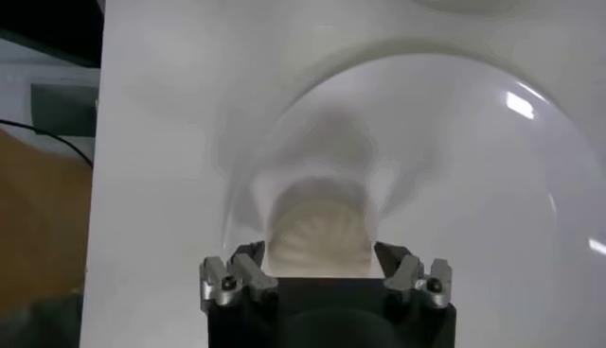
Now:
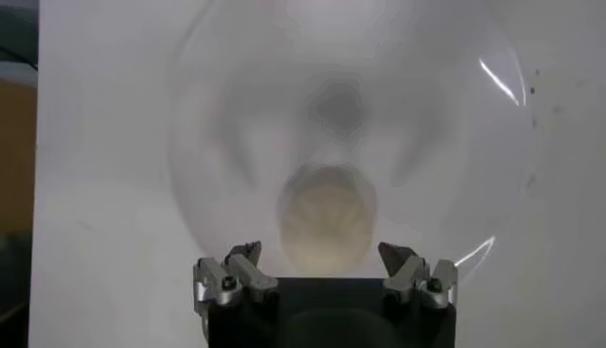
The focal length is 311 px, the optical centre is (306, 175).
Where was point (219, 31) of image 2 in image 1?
[278, 144]
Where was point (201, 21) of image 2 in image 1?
[255, 129]
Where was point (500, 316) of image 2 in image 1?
out of view
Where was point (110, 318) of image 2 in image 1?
out of view
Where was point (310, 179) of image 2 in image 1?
hidden
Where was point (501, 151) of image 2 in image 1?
[589, 251]
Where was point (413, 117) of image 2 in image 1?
[485, 218]
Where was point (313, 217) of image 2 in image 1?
hidden
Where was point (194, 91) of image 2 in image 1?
[252, 207]
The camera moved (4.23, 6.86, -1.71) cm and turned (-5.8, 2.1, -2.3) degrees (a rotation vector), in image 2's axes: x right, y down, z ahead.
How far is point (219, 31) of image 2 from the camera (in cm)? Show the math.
Match in image 1: (278, 144)
Lens distortion: small
With the camera's turn undone = (278, 144) rotated by (5.8, -2.1, 2.3) degrees = (268, 110)
Shift in y = 110 - 31 = 79 px
Pixels from centre = 110 - 175 = -65 px
Depth = (focal length · move down - pixels from centre · move ahead) / shift = (311 · 6.86 - (-65) · (-1.71)) / 79 = (2133.46 - 111.15) / 79 = 2022.31 / 79 = 25.6 cm
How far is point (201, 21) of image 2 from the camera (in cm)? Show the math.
Match in image 1: (255, 129)
Lens distortion: small
With the camera's turn undone = (255, 129) rotated by (5.8, -2.1, 2.3) degrees = (245, 93)
Shift in y = 93 - 21 = 72 px
Pixels from centre = 93 - 175 = -82 px
Depth = (focal length · move down - pixels from centre · move ahead) / shift = (311 · 6.86 - (-82) · (-1.71)) / 72 = (2133.46 - 140.22) / 72 = 1993.24 / 72 = 27.7 cm
